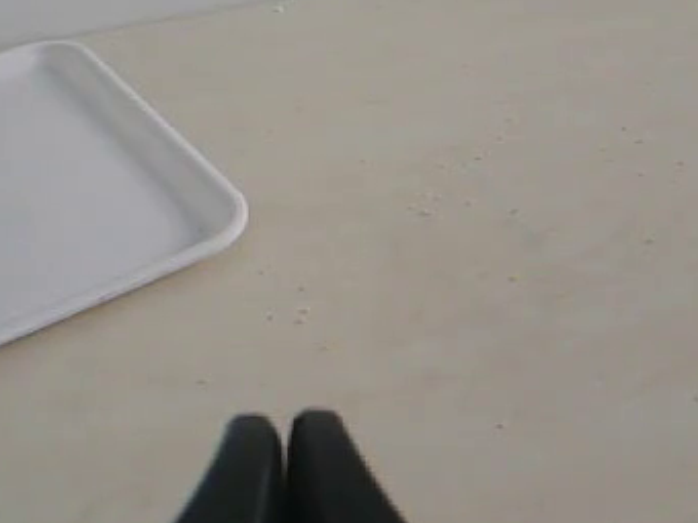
(1) What is the distance between the camera and pixel (1, 251)?
Solution: Pixel (1, 251) sits about 463 mm away.
(2) Could you estimate how far pixel (85, 347) is from the camera?
Solution: Somewhere near 409 mm.
(3) What depth does the camera see pixel (29, 146) at?
Solution: The depth is 538 mm.
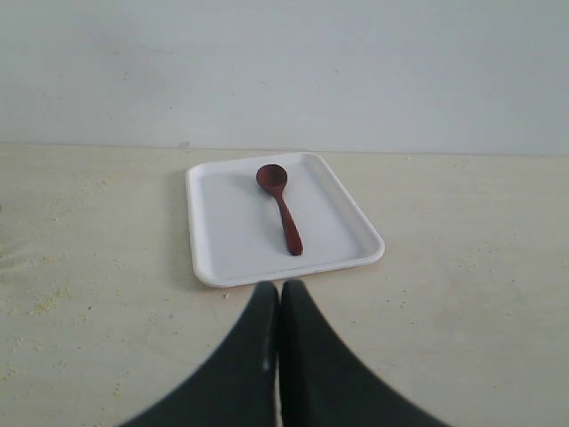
(4) What is the distance between the camera and pixel (74, 261)?
Solution: Pixel (74, 261) sits about 455 mm away.
(5) Could you estimate how far pixel (438, 413) is from the camera?
Solution: Somewhere near 305 mm.
(6) What depth does the camera see pixel (188, 193) at?
Solution: The depth is 558 mm.
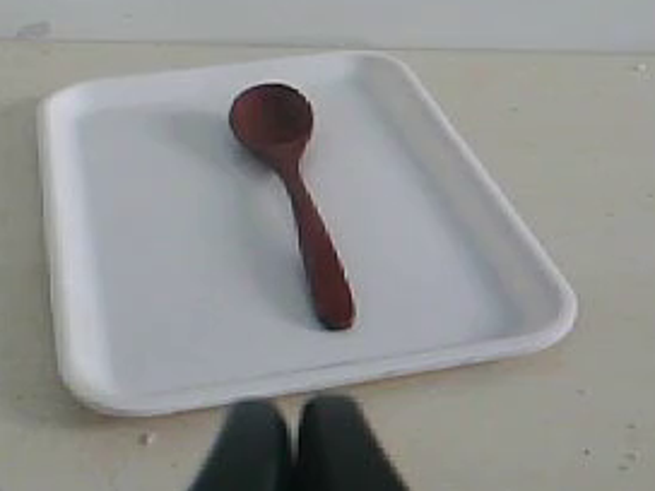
(7) What is the distance between the camera and pixel (22, 482)?
Solution: Pixel (22, 482) sits about 396 mm away.
(8) Could you estimate how far pixel (85, 131) is from the camera?
Solution: Somewhere near 589 mm.
(9) What depth does the camera see pixel (83, 330) at?
Solution: The depth is 455 mm.
